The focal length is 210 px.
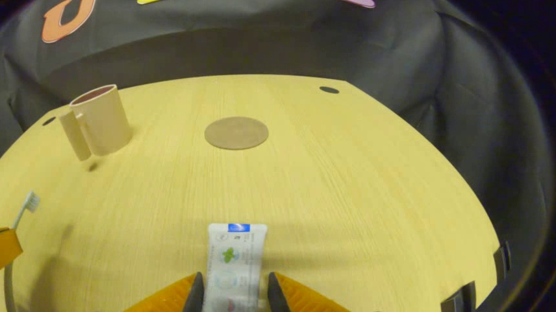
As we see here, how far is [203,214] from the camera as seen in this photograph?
18.3cm

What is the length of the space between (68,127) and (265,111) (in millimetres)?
317

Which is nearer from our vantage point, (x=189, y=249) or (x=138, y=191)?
(x=189, y=249)

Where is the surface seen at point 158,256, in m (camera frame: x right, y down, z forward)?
(-0.098, 0.091, 0.138)

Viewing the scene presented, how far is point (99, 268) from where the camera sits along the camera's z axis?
112 millimetres

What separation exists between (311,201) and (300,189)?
2.0cm

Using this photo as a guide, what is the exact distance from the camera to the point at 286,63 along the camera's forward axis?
0.636 m

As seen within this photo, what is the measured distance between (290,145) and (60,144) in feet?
1.532

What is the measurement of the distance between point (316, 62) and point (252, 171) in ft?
1.887

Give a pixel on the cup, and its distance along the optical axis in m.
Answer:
(100, 120), 0.224 m

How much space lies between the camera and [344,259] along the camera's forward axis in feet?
0.524

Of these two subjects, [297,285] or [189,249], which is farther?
[189,249]

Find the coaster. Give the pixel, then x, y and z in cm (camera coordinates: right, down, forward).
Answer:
(236,133), at (-5.8, -3.9, 31.1)

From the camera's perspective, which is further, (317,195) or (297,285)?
(317,195)

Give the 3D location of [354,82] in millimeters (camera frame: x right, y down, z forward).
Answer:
(281, -309, 703)

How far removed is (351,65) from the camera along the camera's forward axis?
2.156 ft

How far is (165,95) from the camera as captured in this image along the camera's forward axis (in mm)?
464

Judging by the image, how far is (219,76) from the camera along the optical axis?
607 millimetres

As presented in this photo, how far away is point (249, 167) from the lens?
24.8 centimetres
